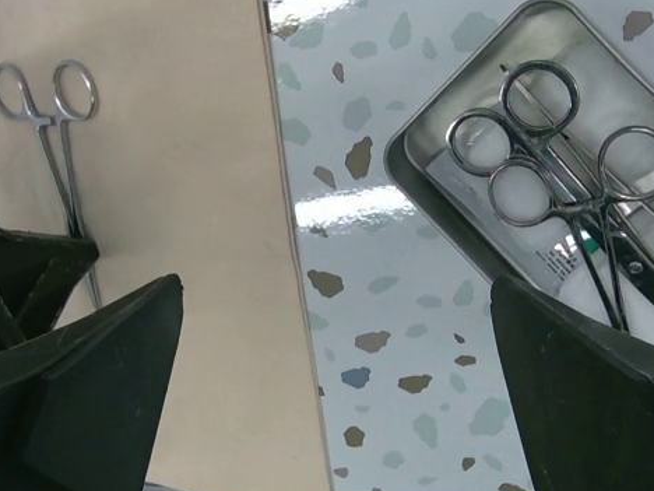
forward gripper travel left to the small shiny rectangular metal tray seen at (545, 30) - 101 millimeters
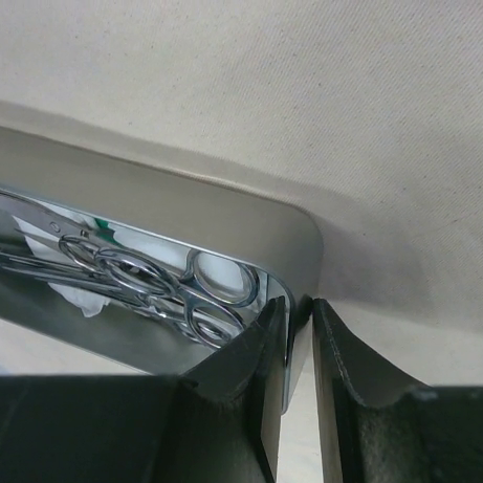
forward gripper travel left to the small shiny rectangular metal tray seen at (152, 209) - 13 millimeters
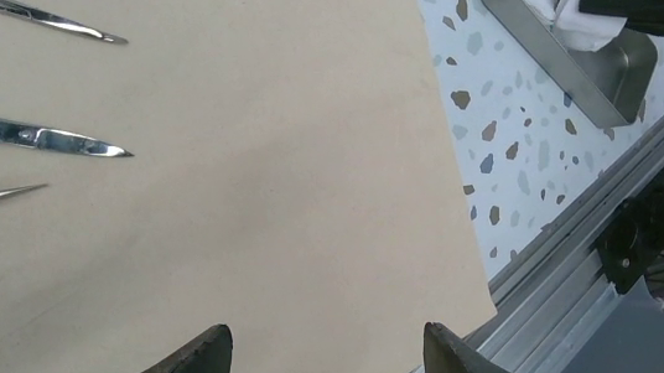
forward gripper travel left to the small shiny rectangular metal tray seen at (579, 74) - 303 millimeters
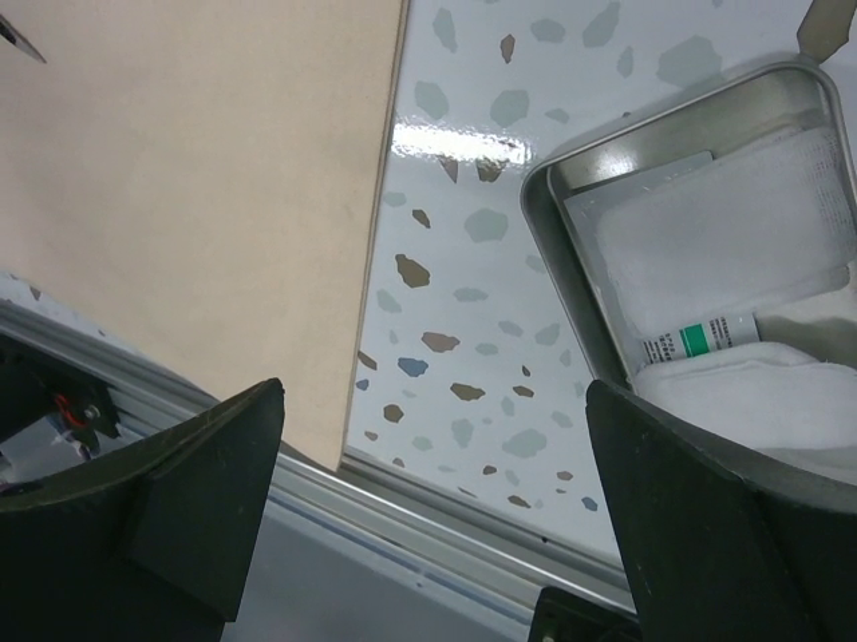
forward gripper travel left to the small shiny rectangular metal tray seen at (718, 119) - 72 millimeters
